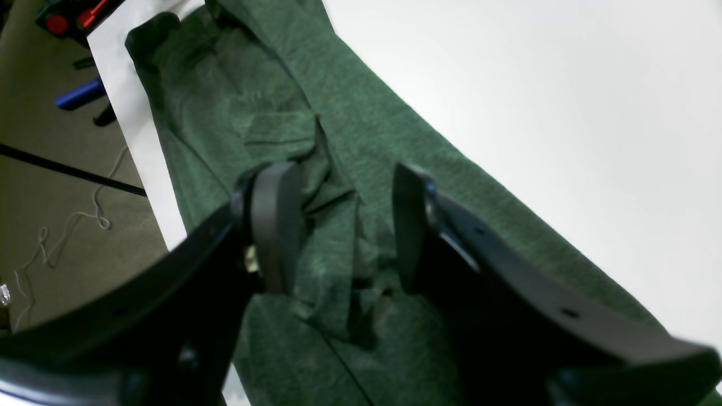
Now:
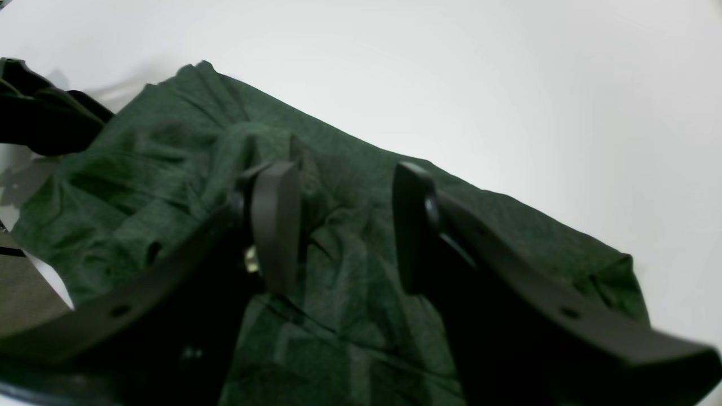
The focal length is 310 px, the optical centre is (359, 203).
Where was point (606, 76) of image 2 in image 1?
out of view
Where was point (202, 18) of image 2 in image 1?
[438, 63]
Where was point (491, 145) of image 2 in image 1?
out of view
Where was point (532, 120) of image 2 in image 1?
out of view
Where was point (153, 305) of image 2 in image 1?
on the gripper
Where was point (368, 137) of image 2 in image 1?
[674, 328]
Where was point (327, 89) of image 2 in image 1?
[616, 222]
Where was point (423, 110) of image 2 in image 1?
out of view
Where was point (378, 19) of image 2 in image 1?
out of view
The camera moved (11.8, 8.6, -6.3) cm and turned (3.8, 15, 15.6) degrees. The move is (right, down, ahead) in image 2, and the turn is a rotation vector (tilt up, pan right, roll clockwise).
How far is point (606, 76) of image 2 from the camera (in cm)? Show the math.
In image 1: out of view, so can't triangulate
Depth ≈ 24.4 cm
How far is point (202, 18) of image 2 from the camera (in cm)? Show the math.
In image 1: (438, 63)
Lens distortion: small
With the camera's turn undone = (438, 63) rotated by (-3.8, -15, -15.6) degrees = (319, 84)
Parallax in x = 319 − 202 = 117 px
Pixels from centre = 319 − 359 = -40 px
Depth = (focal length × move right − pixels from centre × move ahead) ÷ parallax = (310 × 11.8 − (-40) × (-6.3)) ÷ 117 = (3658 − 252) ÷ 117 = 3406 ÷ 117 = 29.1 cm
